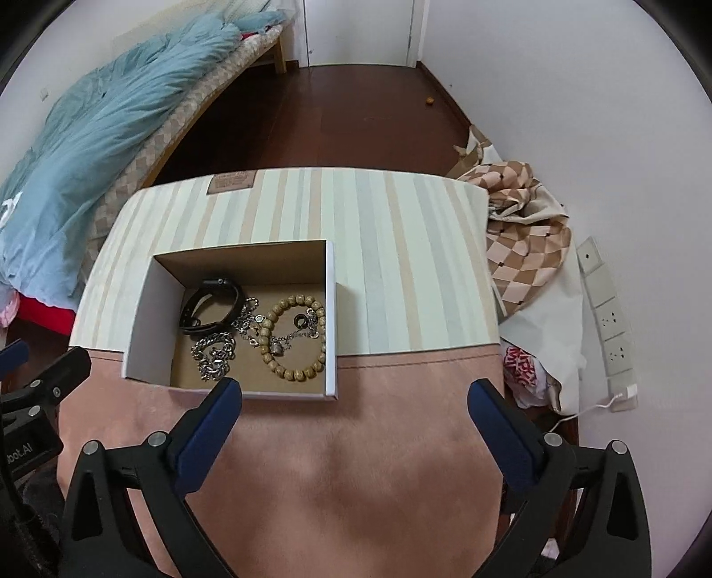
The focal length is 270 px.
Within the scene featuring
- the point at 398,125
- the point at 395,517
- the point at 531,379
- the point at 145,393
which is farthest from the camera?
the point at 398,125

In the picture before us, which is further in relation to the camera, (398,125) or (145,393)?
(398,125)

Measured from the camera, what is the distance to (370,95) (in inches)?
50.83

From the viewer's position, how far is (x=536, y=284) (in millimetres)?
535

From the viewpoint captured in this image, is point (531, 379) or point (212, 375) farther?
point (531, 379)

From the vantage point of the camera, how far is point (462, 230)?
1.011 ft

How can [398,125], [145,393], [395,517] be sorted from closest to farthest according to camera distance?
[395,517] → [145,393] → [398,125]

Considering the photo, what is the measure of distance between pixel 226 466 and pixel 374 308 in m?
0.210

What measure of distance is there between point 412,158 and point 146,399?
117.5 cm

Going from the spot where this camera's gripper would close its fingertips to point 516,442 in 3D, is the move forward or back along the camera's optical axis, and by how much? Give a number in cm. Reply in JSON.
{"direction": "back", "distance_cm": 6.0}

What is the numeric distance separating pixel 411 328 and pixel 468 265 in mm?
103

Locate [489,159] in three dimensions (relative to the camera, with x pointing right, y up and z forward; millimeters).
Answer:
(432, 455, 712)

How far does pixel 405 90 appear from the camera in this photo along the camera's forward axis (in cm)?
135.0

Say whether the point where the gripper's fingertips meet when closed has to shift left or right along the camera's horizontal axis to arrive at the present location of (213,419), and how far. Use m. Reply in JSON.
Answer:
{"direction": "left", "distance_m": 0.051}

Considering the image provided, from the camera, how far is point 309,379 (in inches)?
9.25

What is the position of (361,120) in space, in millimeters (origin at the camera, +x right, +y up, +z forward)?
(37, 905, 1151)

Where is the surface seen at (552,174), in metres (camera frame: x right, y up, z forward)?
(0.606, 0.392, 0.610)

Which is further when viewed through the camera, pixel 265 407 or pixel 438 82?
pixel 438 82

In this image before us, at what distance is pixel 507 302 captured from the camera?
0.569m

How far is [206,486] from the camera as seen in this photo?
7.45 inches

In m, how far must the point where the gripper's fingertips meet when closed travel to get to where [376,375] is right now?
0.116

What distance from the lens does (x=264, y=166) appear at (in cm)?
99.6

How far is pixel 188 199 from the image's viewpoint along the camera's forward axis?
33.0 centimetres

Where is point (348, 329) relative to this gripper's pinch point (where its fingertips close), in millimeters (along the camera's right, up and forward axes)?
(-7, 11, 128)

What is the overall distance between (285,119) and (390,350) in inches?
55.15

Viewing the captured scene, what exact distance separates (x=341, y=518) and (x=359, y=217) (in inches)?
12.44

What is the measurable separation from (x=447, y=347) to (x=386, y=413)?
0.283ft
